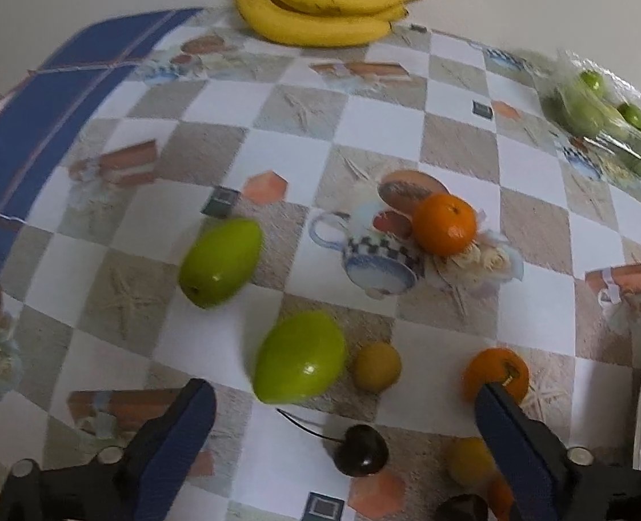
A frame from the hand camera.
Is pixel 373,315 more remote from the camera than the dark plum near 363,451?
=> Yes
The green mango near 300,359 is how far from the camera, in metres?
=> 0.154
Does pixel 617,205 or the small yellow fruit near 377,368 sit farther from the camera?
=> pixel 617,205
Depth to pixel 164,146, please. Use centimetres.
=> 25.3
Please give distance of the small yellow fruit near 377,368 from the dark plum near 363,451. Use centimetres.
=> 4.2
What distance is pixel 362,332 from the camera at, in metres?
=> 0.193
